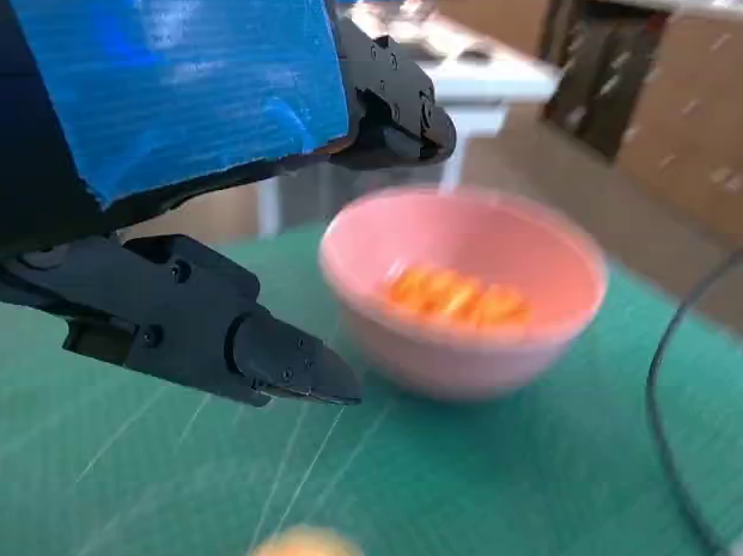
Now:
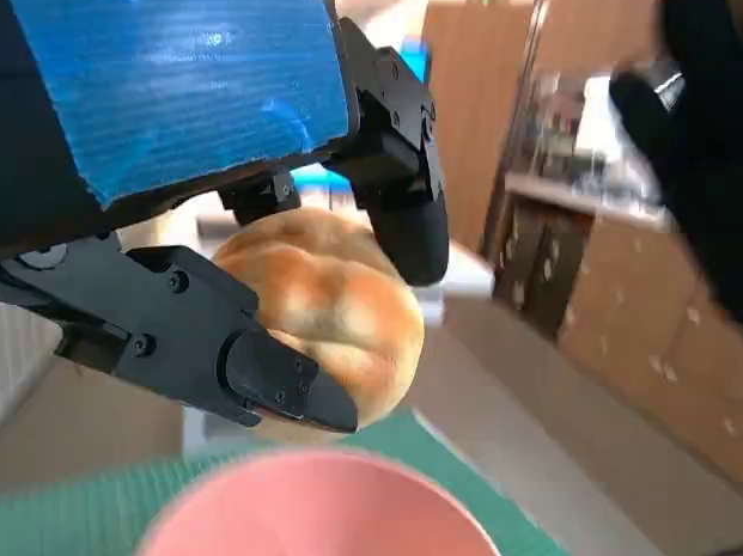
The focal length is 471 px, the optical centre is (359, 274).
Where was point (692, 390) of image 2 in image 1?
out of view
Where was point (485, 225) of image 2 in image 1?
[540, 40]
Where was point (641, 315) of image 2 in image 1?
[712, 123]
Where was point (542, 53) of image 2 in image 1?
out of view
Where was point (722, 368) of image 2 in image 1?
out of view
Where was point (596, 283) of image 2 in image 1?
[663, 94]
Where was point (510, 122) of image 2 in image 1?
out of view
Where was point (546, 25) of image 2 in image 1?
out of view
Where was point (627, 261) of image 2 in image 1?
[703, 63]
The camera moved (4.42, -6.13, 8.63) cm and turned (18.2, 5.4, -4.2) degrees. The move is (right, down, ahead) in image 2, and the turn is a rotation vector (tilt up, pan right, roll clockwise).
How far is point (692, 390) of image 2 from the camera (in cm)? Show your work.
Match in image 1: out of view, so can't triangulate
Depth ≈ 203.1 cm
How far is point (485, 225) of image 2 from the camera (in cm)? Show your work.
Match in image 1: (540, 40)
Lens distortion: small
With the camera's turn undone = (540, 40) rotated by (-18.2, -5.4, 4.2) degrees = (486, 220)
Shift in y = 220 - 225 = -5 px, too small to triangulate
Depth ≈ 340.8 cm
